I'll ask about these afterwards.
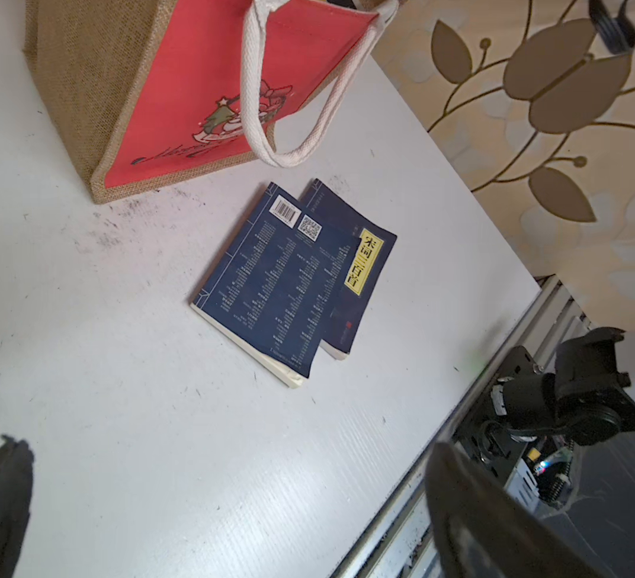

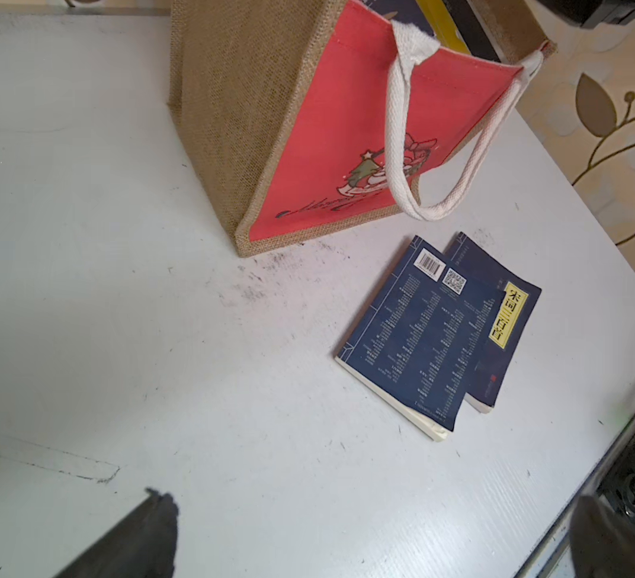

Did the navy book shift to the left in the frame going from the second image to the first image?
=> yes
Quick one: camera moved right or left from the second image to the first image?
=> right
